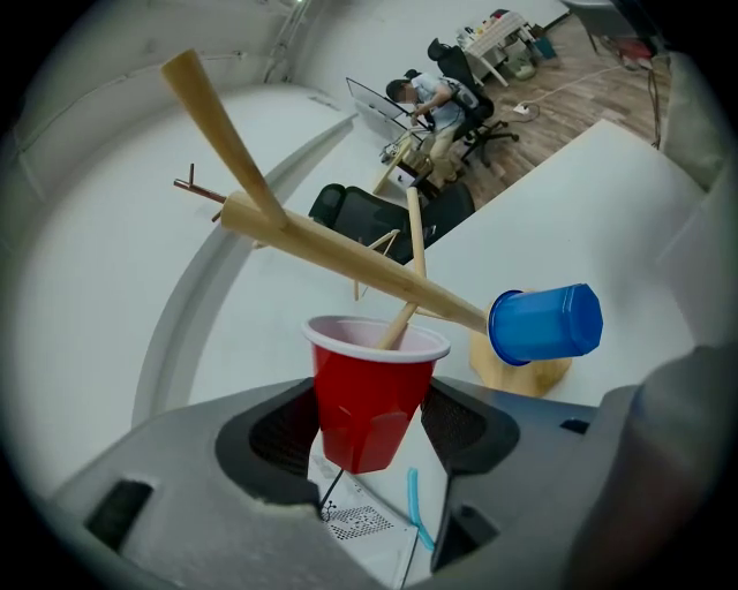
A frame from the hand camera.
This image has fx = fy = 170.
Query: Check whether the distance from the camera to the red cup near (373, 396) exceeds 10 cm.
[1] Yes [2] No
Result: [2]
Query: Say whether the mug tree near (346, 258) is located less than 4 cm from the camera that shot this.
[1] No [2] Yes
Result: [1]
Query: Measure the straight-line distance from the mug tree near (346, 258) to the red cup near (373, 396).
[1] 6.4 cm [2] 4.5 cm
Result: [1]
